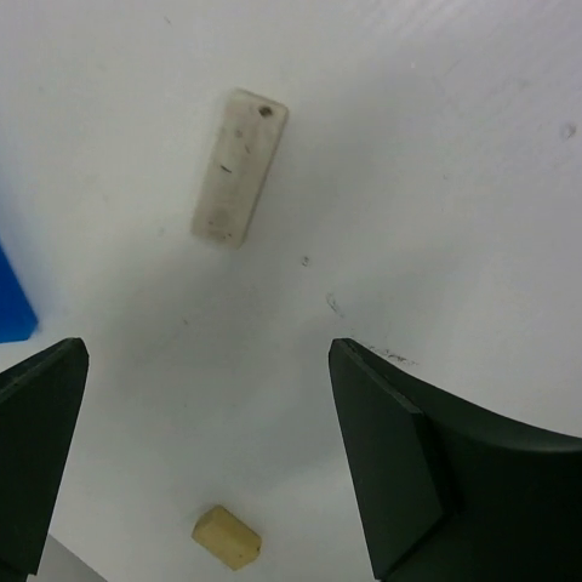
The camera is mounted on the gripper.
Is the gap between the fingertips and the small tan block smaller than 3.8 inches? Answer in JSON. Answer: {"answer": false}
